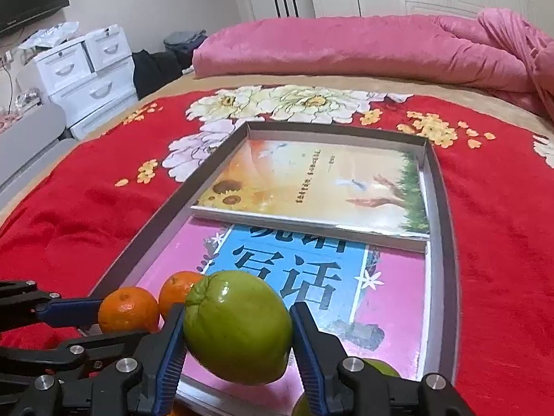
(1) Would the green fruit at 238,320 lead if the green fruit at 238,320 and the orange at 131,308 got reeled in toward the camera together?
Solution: yes
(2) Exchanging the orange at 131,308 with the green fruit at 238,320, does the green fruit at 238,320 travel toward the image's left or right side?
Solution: left
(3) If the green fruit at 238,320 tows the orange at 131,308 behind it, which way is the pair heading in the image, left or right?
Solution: right
